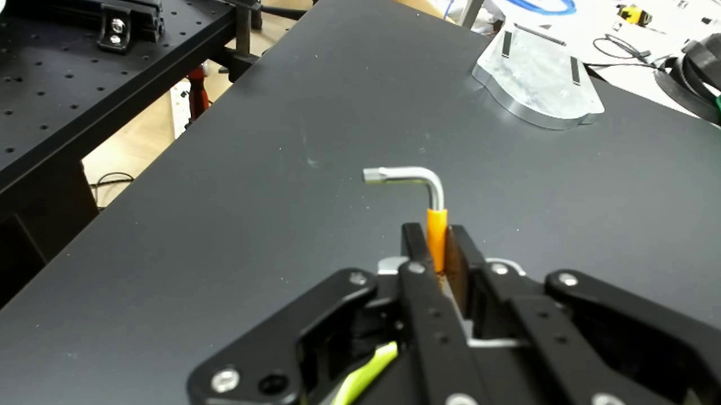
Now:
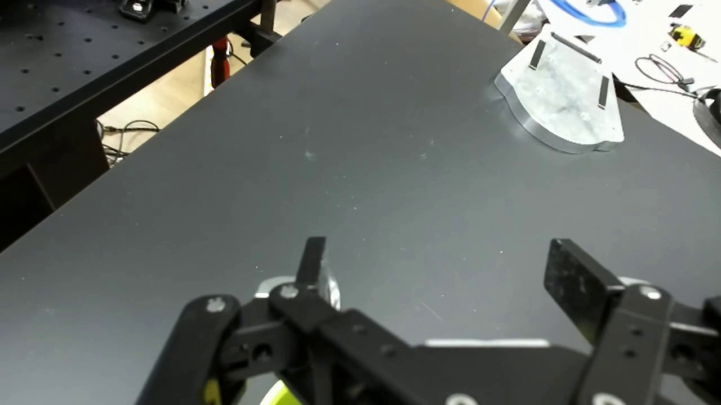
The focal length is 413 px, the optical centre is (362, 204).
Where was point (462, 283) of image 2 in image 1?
hidden
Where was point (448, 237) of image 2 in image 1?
[463, 222]
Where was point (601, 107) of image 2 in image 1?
[577, 83]
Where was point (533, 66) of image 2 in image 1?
[505, 55]
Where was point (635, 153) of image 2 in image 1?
[617, 122]
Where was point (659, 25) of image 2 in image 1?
[606, 8]
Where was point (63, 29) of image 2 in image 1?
[42, 68]
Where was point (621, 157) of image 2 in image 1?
[605, 128]
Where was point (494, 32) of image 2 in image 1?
[460, 29]
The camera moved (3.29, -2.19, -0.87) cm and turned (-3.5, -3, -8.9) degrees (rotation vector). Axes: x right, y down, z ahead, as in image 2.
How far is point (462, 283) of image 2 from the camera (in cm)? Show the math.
Match in image 1: hidden, so can't triangulate
Estimated depth ≈ 38.1 cm
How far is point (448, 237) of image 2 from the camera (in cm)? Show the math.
Match in image 1: (463, 222)
Lens distortion: small
Corrected for the turn = (463, 222) rotated by (3.5, 3, 8.9) degrees = (484, 214)
Parallax in x = 484 - 448 = 36 px
Pixels from centre = 484 - 362 = 122 px
Depth = (focal length · move right - pixels from centre · move ahead) / parallax = (413 · 3.29 - 122 · (-0.87)) / 36 = (1358.77 - (-106.14)) / 36 = 1464.91 / 36 = 40.7 cm
